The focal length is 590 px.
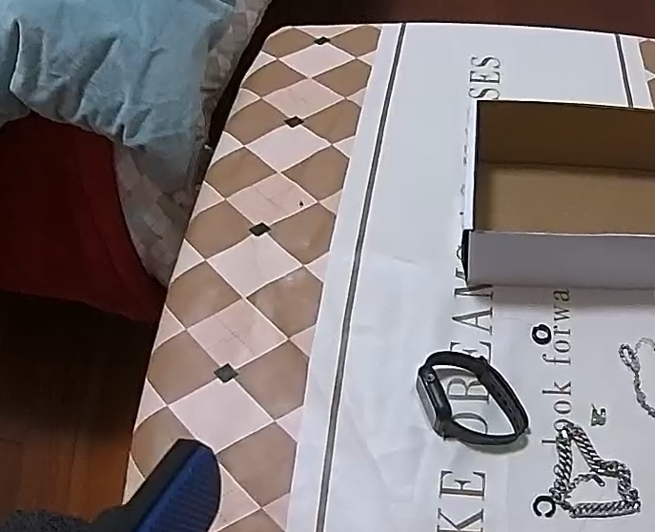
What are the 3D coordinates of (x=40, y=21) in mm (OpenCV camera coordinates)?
(-272, -216, 455)

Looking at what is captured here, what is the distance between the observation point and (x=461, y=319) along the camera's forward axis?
400mm

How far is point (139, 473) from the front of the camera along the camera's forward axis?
15.30 inches

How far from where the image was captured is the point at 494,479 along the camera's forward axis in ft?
1.114

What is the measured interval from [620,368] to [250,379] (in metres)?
0.258

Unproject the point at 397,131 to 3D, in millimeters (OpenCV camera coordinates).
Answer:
(59, -118, 502)

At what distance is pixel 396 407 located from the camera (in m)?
0.377

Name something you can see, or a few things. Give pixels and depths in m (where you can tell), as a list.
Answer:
- table [260, 245]: 0.465 m
- thick silver chain [590, 473]
- black wristband [472, 410]: 0.366 m

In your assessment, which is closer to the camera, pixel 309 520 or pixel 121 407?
pixel 309 520

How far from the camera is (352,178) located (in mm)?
483

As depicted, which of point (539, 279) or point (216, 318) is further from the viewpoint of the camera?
point (216, 318)

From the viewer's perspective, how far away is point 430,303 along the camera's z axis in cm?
41.1

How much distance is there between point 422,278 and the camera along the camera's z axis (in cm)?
42.2

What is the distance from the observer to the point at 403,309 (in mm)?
413

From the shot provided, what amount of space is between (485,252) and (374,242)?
0.102 meters

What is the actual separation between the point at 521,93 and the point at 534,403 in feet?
0.960

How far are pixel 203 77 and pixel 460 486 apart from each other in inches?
17.45

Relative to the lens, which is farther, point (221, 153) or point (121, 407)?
point (121, 407)
